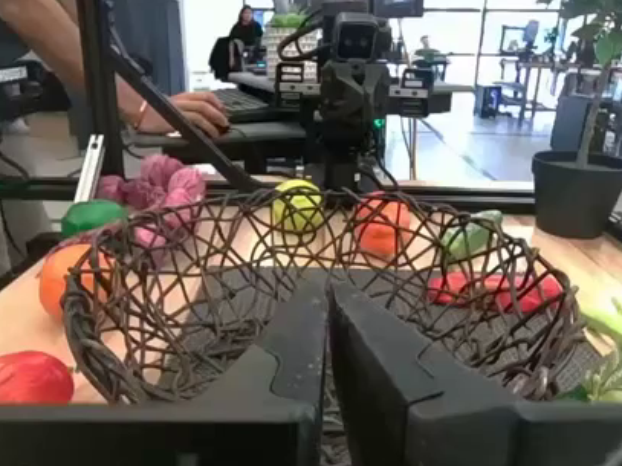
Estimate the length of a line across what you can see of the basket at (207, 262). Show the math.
Actual span ≈ 28.9 cm
Opposite edges: (64, 296), (573, 292)
Span in the image = √((573 − 64)² + (296 − 292)²) = 509 px
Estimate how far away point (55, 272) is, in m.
0.427
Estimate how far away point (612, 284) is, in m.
0.532
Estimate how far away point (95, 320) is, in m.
0.307
